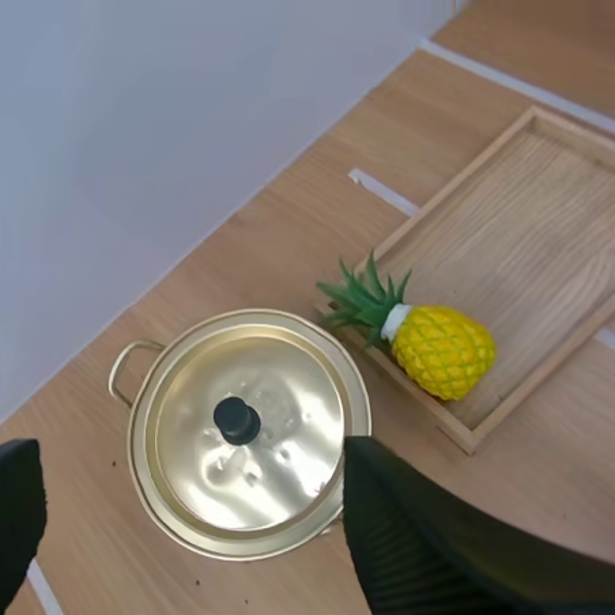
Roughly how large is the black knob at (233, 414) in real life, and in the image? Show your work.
True span ≈ 3.2 cm
Opposite edges: (224, 399), (250, 441)
Span in pixels = √((250 − 224)² + (441 − 399)²) = 49 px
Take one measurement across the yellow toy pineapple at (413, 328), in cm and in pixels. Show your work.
True span ≈ 10.9 cm
Opposite edges: (346, 283), (481, 375)
Span in pixels = √((481 − 346)² + (375 − 283)²) = 163 px
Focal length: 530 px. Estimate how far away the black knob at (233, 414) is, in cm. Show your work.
Depth = focal length × true span ÷ span in pixels = 530 × 3.2 ÷ 49 = 34.6 cm
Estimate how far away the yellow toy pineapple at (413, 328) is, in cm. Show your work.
Depth = focal length × true span ÷ span in pixels = 530 × 10.9 ÷ 163 = 35.4 cm
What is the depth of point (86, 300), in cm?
47.6
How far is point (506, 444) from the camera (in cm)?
37.0
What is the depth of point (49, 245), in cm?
41.4
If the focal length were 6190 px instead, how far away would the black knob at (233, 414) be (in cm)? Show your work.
Depth = focal length × true span ÷ span in pixels = 6190 × 3.2 ÷ 49 = 404.2 cm
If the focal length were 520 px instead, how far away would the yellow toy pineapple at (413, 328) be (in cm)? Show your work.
Depth = focal length × true span ÷ span in pixels = 520 × 10.9 ÷ 163 = 34.8 cm
